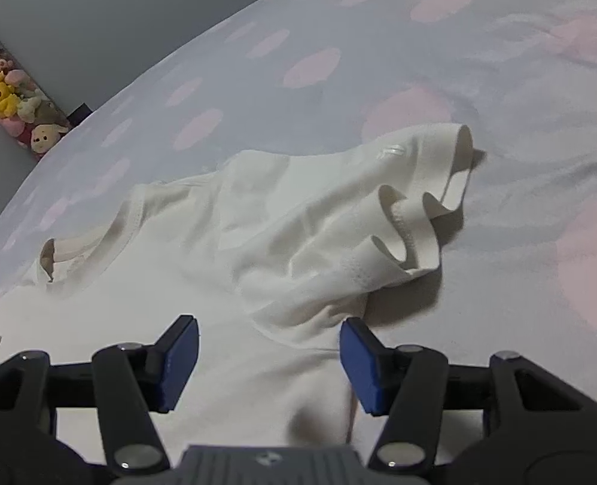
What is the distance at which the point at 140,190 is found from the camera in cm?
40.6

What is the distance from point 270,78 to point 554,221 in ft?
1.211

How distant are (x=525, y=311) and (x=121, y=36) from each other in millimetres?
1901

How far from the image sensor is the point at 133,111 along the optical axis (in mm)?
733

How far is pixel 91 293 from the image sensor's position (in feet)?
1.216

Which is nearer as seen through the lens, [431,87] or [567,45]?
[567,45]

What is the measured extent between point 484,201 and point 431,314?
0.214ft

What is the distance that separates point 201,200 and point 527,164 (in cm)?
25.9

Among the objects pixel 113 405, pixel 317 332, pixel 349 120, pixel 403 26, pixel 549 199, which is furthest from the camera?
pixel 403 26

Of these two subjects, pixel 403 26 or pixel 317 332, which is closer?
pixel 317 332

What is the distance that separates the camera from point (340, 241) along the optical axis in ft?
0.740

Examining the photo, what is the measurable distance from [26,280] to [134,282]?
0.262 metres

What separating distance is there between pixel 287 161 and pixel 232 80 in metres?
0.260

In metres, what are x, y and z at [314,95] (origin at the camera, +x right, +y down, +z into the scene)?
(0.015, -0.130, 0.381)

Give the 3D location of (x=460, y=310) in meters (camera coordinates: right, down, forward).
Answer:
(0.070, 0.029, 0.181)

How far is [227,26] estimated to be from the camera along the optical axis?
2.620 ft

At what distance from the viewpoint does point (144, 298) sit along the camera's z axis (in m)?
0.321

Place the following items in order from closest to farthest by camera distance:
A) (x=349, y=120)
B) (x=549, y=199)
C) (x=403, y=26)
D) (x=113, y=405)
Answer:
(x=113, y=405) < (x=549, y=199) < (x=349, y=120) < (x=403, y=26)

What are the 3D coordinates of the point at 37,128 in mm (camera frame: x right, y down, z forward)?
(-1240, -533, 1805)

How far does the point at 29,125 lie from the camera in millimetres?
1780

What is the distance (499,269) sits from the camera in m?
0.182

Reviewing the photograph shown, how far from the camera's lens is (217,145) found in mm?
426

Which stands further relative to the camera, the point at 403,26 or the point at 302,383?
the point at 403,26
